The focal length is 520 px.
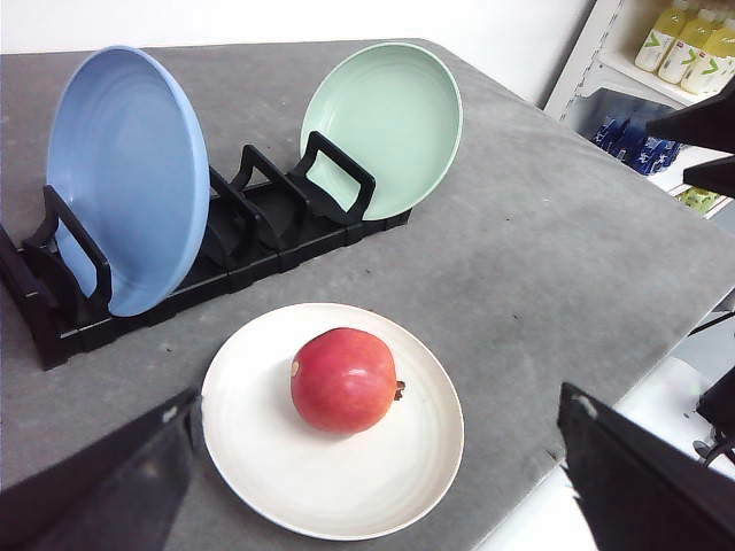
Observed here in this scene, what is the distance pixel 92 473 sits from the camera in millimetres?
85

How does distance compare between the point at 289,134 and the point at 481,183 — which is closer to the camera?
the point at 289,134

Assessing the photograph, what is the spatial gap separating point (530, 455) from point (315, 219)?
0.33 metres

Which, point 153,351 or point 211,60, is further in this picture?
point 211,60

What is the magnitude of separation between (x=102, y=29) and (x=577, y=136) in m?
0.81

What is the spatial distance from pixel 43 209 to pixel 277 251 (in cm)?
22.5

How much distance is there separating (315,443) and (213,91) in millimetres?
560

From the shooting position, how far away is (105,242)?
0.44 m

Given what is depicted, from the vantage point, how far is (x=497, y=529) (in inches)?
15.50

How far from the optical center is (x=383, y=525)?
0.35 meters

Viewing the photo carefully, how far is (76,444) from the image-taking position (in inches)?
14.00

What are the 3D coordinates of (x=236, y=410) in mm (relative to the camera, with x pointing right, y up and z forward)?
(-110, -102, 393)

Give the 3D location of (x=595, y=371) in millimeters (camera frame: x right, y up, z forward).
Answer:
(221, -100, 542)

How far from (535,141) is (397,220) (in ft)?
1.41

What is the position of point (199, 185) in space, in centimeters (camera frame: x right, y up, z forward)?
(-12.2, 5.9, 34.8)

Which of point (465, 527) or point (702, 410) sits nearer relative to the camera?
point (465, 527)

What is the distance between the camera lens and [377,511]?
366 millimetres

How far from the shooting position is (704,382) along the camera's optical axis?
0.57 meters

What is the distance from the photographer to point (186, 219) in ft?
1.23

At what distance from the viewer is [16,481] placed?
0.33 m

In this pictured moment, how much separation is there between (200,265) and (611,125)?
5.709ft

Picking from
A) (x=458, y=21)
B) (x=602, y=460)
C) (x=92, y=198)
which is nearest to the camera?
(x=602, y=460)

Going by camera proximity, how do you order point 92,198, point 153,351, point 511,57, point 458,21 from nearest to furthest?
point 153,351, point 92,198, point 458,21, point 511,57
